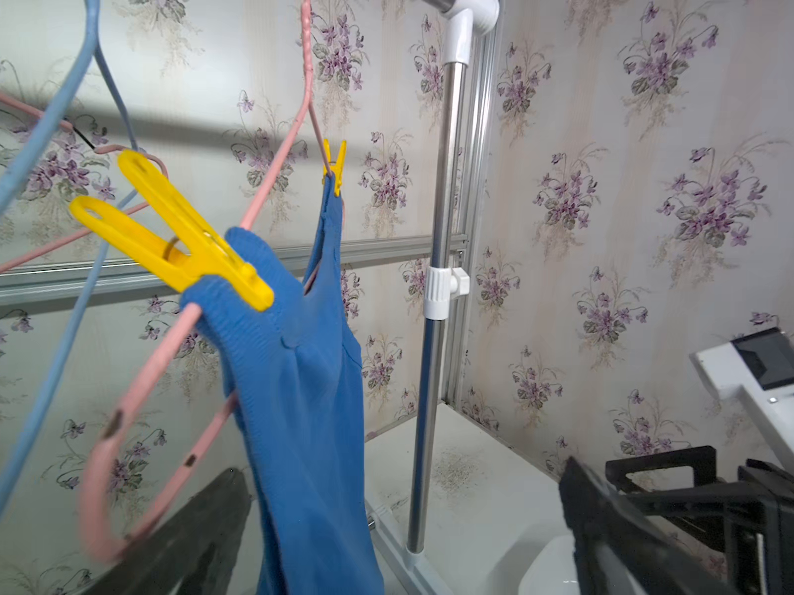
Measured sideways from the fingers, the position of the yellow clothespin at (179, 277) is 3 in left.
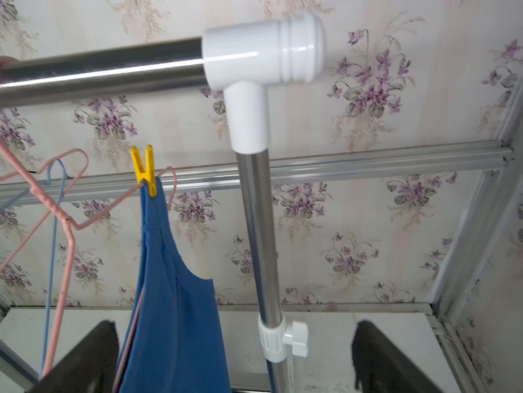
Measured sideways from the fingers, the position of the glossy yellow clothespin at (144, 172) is 4 in left.
